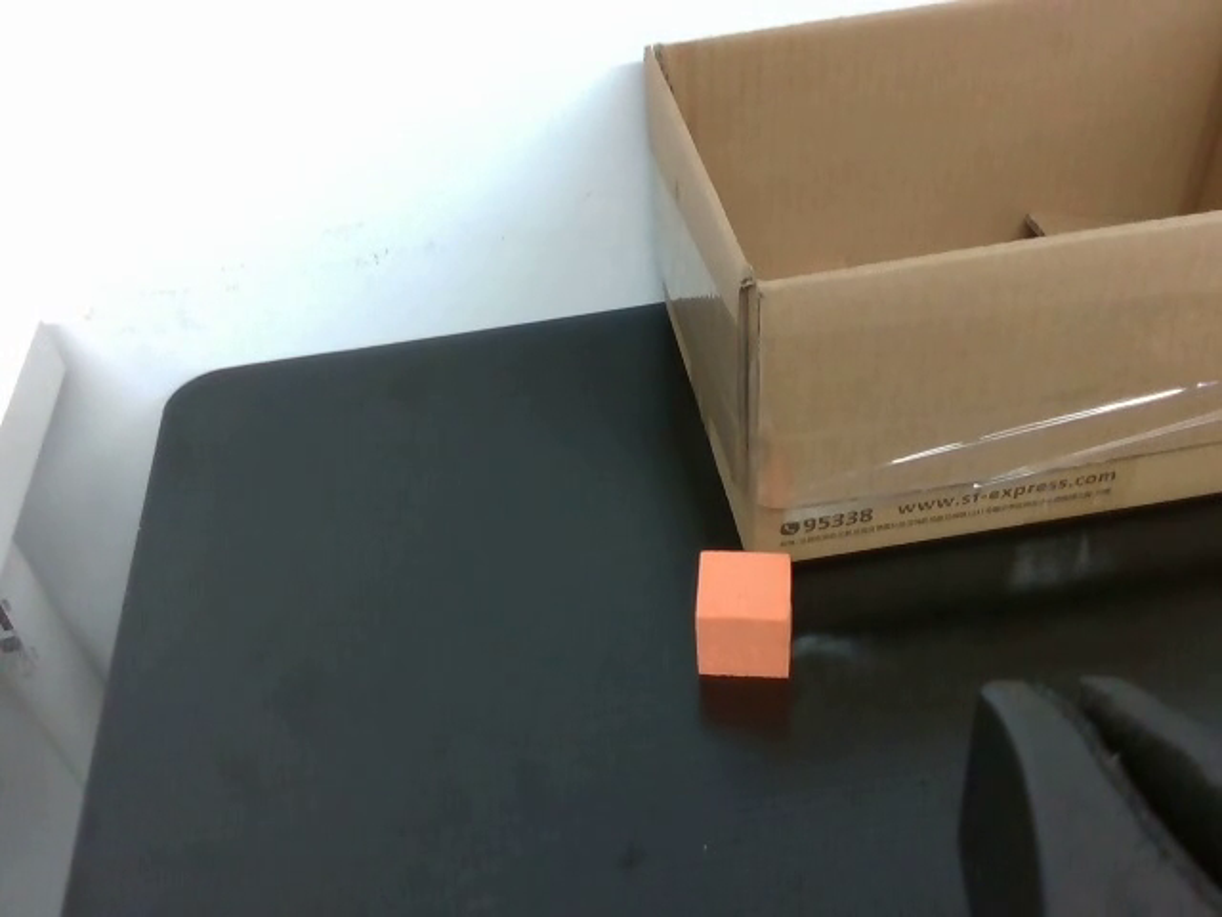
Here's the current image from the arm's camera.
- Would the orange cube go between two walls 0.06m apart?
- yep
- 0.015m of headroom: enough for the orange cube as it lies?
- nope
